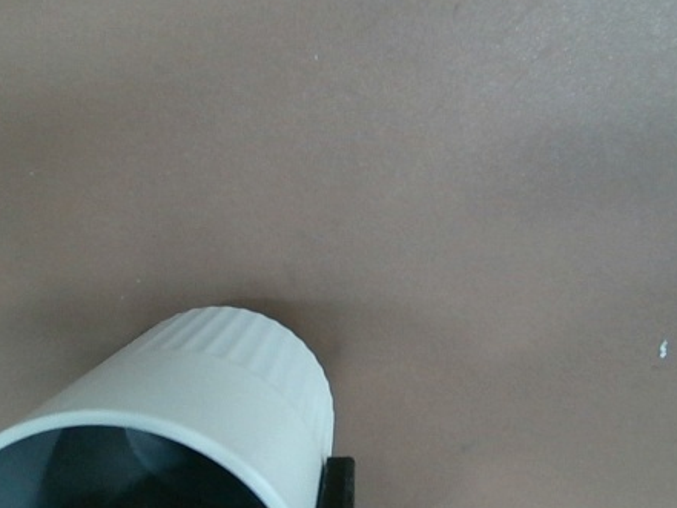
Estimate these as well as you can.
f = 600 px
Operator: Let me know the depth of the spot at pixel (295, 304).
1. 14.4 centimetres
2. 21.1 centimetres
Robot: 2
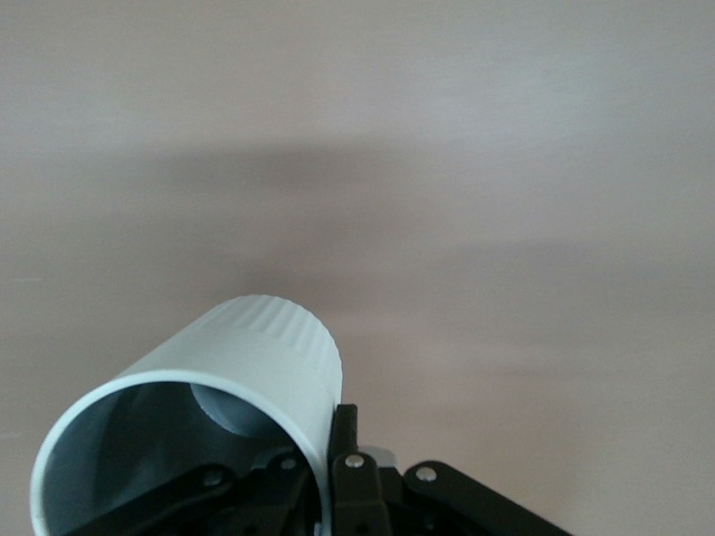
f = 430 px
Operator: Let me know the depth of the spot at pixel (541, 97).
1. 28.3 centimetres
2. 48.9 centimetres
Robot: 1
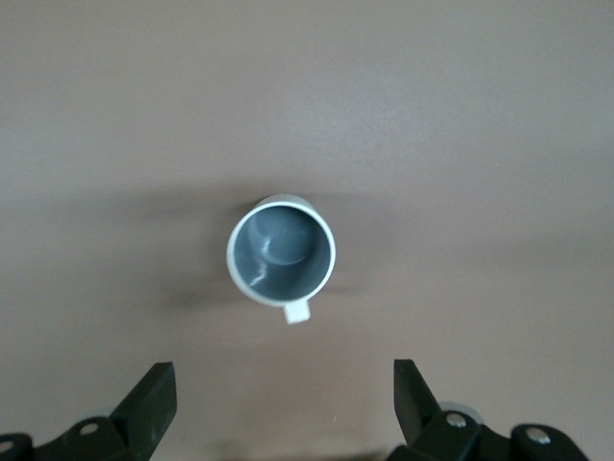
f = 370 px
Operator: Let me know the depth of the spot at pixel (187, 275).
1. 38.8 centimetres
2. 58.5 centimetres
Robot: 1
